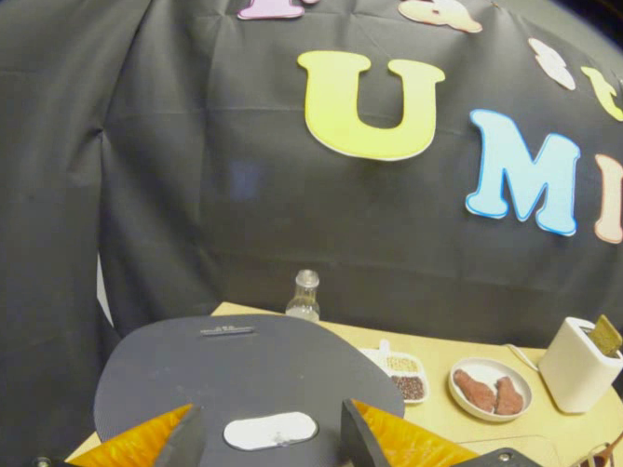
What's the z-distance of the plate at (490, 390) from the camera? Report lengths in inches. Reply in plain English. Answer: The z-distance from the camera to the plate at (490, 390) is 17.4 in.
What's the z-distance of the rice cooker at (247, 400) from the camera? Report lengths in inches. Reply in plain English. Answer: The z-distance from the camera to the rice cooker at (247, 400) is 5.9 in.
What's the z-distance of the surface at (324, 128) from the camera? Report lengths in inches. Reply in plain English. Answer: The z-distance from the camera to the surface at (324, 128) is 25.7 in.
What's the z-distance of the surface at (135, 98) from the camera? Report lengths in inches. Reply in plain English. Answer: The z-distance from the camera to the surface at (135, 98) is 25.7 in.
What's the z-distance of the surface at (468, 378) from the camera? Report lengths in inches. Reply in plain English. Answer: The z-distance from the camera to the surface at (468, 378) is 19.2 in.
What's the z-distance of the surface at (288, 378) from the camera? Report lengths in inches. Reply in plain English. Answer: The z-distance from the camera to the surface at (288, 378) is 7.1 in.
